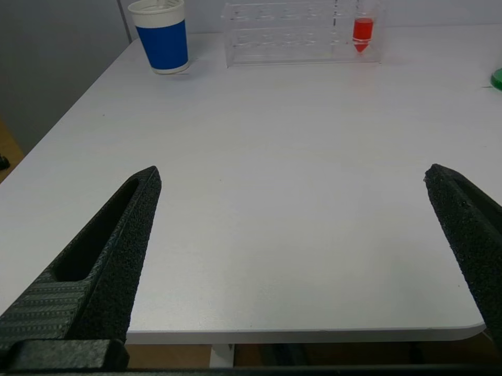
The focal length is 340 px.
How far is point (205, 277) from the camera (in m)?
0.24
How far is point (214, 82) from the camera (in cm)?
48.3
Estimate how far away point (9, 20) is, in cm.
74.2
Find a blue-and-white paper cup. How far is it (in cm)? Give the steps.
Position in the image: (159, 17)
Edge pixels: (140, 38), (185, 34)
Size in the image = √((185 - 140)² + (38 - 34)²) = 45 px
Physical size ≈ 6.5 cm
Depth = focal length × physical size / size in the image = 340 × 6.5 / 45 = 49.1 cm
